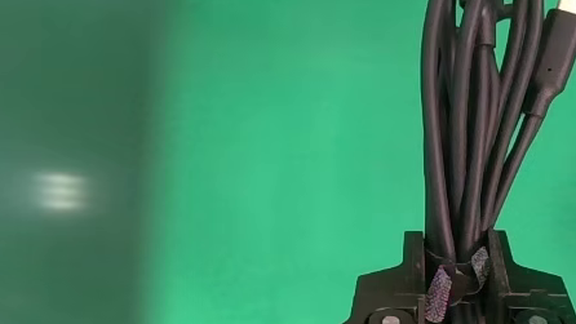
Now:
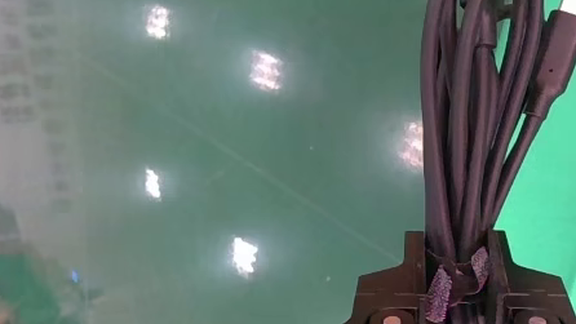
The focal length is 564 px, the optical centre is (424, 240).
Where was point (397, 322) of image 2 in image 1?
on the gripper
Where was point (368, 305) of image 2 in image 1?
on the gripper
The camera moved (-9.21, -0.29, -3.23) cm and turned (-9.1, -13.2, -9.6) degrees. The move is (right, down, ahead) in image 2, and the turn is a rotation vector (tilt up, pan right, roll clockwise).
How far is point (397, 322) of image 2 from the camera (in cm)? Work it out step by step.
In image 1: it moves with the camera, so can't triangulate
Depth by eye: about 12.2 cm
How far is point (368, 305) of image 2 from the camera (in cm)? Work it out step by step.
In image 1: it moves with the camera, so can't triangulate
Depth by eye: about 13.2 cm
